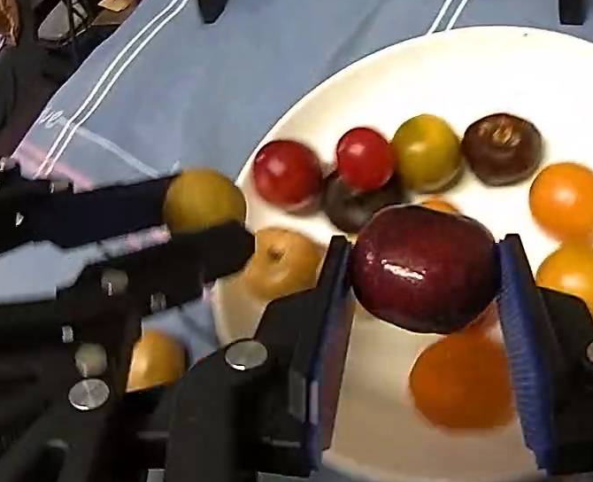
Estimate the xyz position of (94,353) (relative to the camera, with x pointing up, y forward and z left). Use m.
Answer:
(-0.025, 0.107, 0.043)

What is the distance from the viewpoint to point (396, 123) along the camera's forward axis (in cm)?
31.8

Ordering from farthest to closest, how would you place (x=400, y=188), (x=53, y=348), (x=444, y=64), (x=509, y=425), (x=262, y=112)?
(x=262, y=112)
(x=444, y=64)
(x=400, y=188)
(x=509, y=425)
(x=53, y=348)

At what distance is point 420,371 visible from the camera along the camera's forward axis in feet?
0.716

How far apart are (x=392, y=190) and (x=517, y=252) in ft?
0.564

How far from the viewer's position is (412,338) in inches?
10.12

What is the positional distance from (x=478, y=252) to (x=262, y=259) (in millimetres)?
180

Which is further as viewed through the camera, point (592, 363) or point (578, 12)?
point (578, 12)

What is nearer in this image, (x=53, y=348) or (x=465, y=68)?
(x=53, y=348)

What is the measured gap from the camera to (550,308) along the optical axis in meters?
0.089

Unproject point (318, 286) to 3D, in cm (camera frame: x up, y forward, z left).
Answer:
(-0.9, 10.7, -0.4)

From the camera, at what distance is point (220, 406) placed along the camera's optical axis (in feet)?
0.255

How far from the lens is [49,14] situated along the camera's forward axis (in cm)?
208.9

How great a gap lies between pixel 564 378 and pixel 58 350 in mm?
98

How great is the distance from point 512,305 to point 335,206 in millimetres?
194

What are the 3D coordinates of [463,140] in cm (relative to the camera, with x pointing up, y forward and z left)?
(5.2, 27.2, -8.7)

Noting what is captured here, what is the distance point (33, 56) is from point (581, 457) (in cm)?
211.7

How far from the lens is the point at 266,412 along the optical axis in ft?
0.268

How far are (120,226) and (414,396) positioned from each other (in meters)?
0.132

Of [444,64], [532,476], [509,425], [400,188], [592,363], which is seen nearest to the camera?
[592,363]

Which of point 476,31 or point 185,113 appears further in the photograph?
point 185,113

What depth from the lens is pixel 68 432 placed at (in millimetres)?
73

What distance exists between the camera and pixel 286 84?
0.383 metres
